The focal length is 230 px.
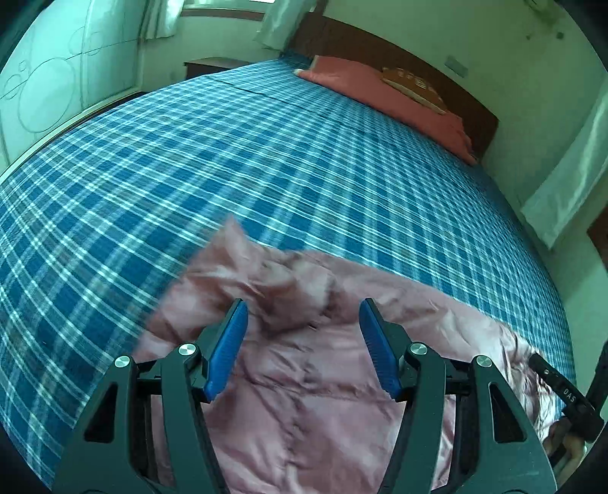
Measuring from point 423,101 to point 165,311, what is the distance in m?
1.29

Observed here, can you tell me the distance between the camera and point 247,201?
238 millimetres

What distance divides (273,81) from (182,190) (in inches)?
25.12

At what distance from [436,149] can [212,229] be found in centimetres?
91.9

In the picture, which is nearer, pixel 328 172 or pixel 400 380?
pixel 400 380

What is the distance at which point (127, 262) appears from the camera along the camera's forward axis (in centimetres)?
14.9

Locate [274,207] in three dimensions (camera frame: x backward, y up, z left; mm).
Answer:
(-247, 44, 30)

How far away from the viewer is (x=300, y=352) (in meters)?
0.14

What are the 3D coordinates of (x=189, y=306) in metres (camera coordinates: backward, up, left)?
(-0.123, -0.034, 0.067)

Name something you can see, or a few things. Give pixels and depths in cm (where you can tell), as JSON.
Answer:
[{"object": "dark wooden headboard", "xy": [380, 49]}, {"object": "nightstand", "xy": [213, 66], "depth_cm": 98.2}, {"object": "blue plaid bed", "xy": [265, 171], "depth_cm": 28.3}, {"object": "pale wardrobe", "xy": [49, 83]}, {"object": "large pink quilted jacket", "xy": [304, 380], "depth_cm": 12.8}]

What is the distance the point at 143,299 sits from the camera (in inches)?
5.46

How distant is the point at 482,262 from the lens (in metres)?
0.35

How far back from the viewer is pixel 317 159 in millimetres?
346

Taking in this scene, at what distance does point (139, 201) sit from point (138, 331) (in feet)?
0.43

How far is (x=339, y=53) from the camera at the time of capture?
1.04 meters

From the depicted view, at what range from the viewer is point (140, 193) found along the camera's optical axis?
0.19 m

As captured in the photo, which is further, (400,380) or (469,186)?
(469,186)
